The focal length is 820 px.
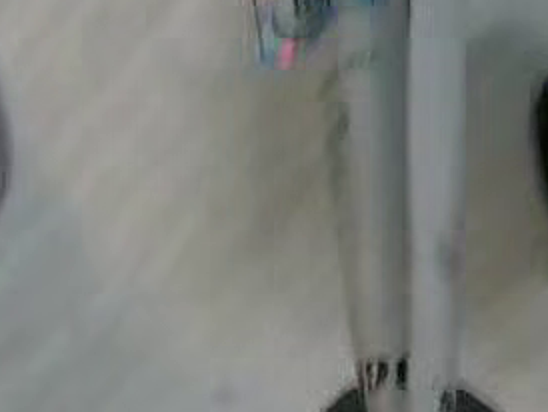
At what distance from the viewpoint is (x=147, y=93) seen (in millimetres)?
603

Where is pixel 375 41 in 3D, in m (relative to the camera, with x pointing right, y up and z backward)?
(0.011, 0.018, -0.088)

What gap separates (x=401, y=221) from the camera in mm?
80

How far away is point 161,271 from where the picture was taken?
0.649 m

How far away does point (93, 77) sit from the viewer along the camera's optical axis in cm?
60.9

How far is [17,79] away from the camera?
24.46 inches

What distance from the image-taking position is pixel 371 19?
3.48 inches

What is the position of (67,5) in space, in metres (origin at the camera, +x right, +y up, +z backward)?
(-0.145, 0.141, -0.598)

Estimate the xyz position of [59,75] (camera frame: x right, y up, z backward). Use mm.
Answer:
(-156, 95, -614)

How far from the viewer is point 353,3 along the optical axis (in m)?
0.090

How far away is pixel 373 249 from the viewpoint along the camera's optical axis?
0.264ft

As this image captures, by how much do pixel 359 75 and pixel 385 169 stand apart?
0.44 inches

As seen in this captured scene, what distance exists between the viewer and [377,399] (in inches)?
3.07
